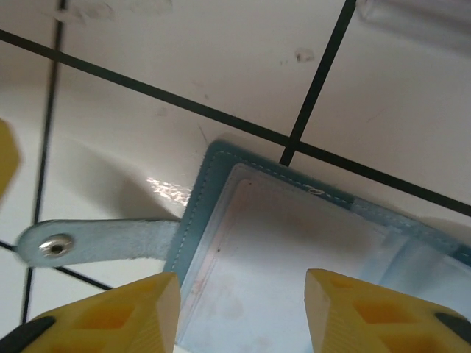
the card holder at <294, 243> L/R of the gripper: Right.
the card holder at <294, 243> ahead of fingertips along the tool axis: 0.025 m.
